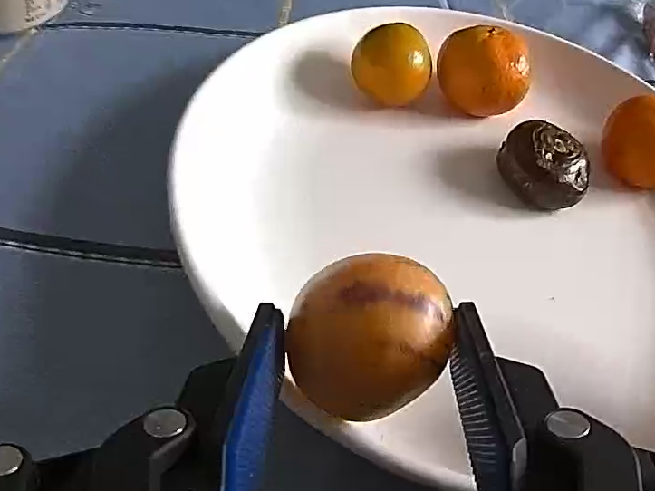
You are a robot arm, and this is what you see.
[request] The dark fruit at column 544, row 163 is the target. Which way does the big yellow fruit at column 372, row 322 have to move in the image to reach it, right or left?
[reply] Right
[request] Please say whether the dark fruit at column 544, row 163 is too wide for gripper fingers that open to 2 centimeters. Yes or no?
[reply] Yes
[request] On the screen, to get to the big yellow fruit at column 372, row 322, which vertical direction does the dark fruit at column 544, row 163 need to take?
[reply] Down
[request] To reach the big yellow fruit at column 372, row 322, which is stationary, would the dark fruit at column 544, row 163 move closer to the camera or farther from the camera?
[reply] Closer
